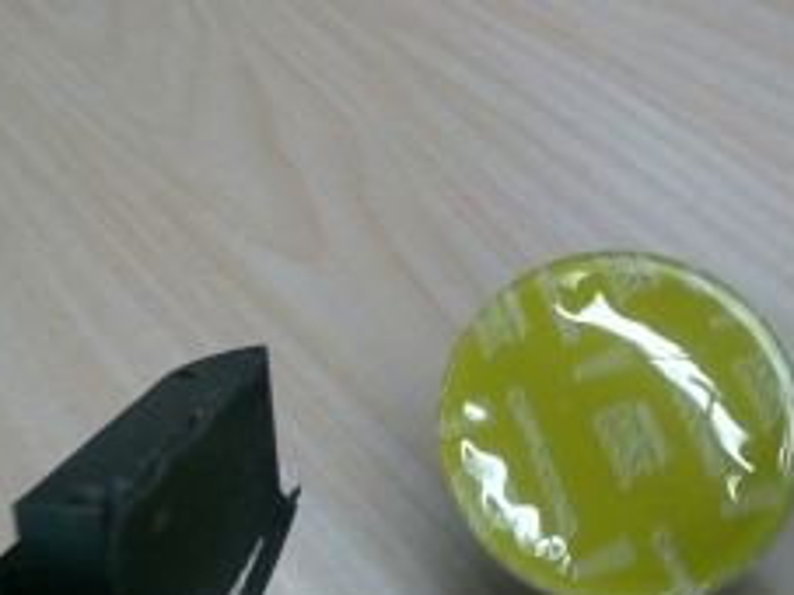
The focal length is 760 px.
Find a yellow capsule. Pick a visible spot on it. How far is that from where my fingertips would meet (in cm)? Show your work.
Where the fingertips would meet: pixel (569, 379), depth ~ 11.2 cm
Yellow capsule: pixel (627, 425), depth ~ 11.0 cm
Ahead = object depth - fingertip depth = 11.0 - 11.2 = -0.2 cm
Right of the fingertips ~ 0.8 cm
Down from the fingertips ~ 0.6 cm
Total distance = sqrt(ahead**2 + right**2 + down**2) = sqrt((-0.2)**2 + 0.8**2 + 0.6**2) = 1.0 cm
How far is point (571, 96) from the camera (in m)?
0.18
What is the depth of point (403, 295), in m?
0.16
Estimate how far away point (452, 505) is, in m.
0.14
